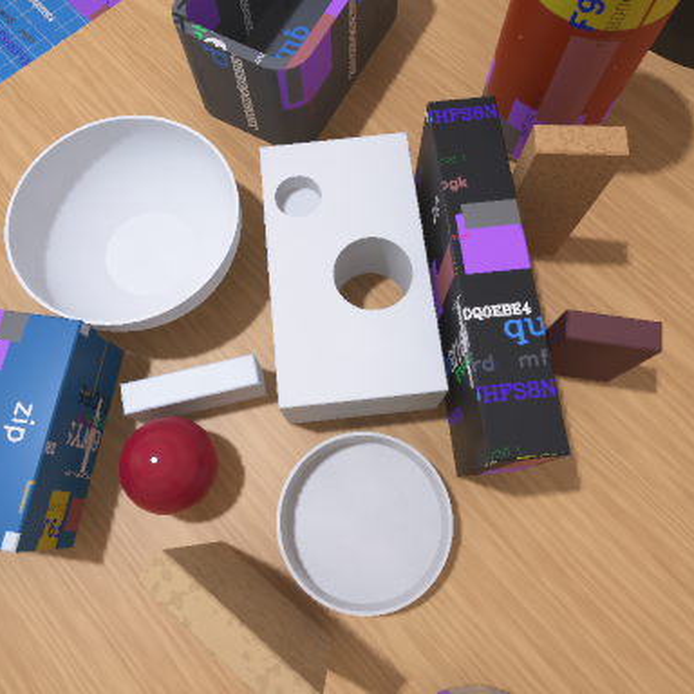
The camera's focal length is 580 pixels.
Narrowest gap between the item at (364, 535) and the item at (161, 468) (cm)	2.9
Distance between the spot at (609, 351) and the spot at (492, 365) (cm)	6.1
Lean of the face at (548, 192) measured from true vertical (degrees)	0
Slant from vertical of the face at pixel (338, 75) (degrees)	0
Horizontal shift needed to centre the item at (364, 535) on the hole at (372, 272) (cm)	10.6
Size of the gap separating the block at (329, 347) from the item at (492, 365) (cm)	0.5
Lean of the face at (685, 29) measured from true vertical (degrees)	8
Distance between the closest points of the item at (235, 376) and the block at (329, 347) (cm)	1.0
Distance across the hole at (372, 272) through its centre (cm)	3.6
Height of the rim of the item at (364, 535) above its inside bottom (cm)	1.5
